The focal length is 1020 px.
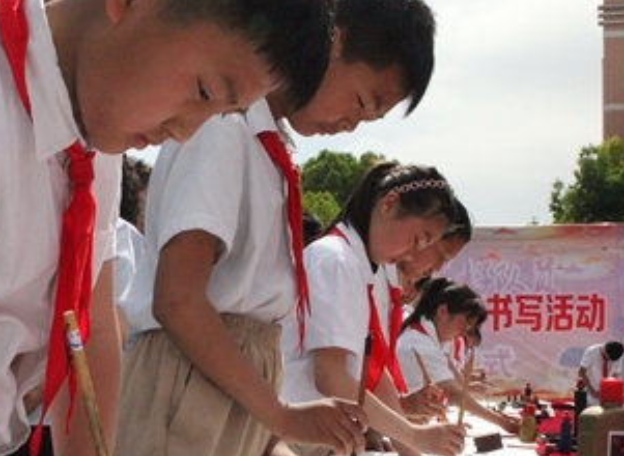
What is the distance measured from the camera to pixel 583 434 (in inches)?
63.4

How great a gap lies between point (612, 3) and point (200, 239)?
124 ft

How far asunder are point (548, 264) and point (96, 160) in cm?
918

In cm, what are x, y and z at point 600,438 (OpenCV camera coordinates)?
(45, 33, 159)

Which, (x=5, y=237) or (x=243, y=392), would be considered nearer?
(x=5, y=237)

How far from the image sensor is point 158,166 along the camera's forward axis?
5.52 ft

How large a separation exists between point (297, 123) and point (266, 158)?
19cm

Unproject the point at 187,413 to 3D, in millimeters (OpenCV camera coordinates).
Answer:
(-197, 293, 1590)

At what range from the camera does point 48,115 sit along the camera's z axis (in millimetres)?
929

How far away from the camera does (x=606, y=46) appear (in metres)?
37.1

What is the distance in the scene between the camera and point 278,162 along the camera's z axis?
1.71m

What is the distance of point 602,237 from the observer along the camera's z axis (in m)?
9.85

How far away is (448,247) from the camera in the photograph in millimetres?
3389

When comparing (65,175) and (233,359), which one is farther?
(233,359)

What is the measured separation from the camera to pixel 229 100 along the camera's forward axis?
37.5 inches

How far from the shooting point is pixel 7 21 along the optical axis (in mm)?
939

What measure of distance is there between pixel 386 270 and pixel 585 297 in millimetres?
7014

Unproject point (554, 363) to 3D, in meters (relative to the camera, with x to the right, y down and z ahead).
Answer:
(2.26, 1.27, 9.57)

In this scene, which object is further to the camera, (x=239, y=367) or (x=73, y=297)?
(x=239, y=367)

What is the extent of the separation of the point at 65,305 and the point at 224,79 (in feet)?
0.84

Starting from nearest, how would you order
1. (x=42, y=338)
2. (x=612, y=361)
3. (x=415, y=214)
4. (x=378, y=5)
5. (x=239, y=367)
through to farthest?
1. (x=42, y=338)
2. (x=239, y=367)
3. (x=378, y=5)
4. (x=415, y=214)
5. (x=612, y=361)

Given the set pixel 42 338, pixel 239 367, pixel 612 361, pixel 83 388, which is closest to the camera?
pixel 83 388

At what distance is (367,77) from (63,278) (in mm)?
963
